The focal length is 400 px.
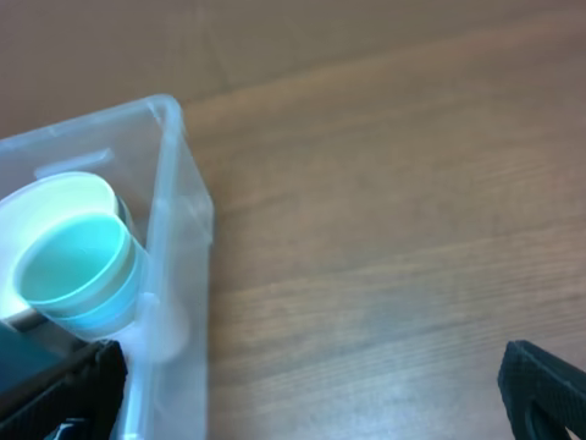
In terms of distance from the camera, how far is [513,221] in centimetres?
36.6

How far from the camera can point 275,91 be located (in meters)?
0.596

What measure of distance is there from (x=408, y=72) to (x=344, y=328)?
0.380 metres

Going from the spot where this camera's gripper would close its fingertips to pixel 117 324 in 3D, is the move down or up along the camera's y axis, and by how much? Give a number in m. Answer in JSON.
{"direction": "down", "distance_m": 0.040}

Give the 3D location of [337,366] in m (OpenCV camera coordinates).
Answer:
(0.037, 0.120, 0.326)

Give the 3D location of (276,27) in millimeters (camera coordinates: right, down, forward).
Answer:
(-23, -278, 570)

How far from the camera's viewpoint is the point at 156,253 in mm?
277

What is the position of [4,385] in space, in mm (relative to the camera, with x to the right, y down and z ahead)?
(-178, 102, 249)

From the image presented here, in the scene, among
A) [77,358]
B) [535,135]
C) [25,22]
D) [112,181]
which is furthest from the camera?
[25,22]

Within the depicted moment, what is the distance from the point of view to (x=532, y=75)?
0.481 metres

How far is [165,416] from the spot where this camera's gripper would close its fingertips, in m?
0.204

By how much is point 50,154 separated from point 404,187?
1.270 feet

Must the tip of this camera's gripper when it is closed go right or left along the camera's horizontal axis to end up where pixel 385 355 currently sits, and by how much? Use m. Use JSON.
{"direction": "right", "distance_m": 0.073}

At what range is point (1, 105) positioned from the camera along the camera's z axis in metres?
0.639

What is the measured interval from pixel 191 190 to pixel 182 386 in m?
0.182

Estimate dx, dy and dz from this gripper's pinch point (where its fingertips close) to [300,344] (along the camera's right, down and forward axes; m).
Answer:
(0.004, 0.073, 0.251)

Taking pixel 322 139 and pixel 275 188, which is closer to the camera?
pixel 275 188

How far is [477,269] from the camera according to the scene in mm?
346

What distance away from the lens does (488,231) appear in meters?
0.366

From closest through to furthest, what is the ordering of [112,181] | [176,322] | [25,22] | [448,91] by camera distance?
1. [176,322]
2. [112,181]
3. [448,91]
4. [25,22]

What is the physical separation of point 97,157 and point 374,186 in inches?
12.12

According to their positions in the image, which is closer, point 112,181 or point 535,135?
point 535,135

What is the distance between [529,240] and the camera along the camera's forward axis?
350 millimetres

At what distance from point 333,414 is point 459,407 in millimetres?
93

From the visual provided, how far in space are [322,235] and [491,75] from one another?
316mm

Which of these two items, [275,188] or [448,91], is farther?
[448,91]

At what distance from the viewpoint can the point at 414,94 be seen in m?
0.513
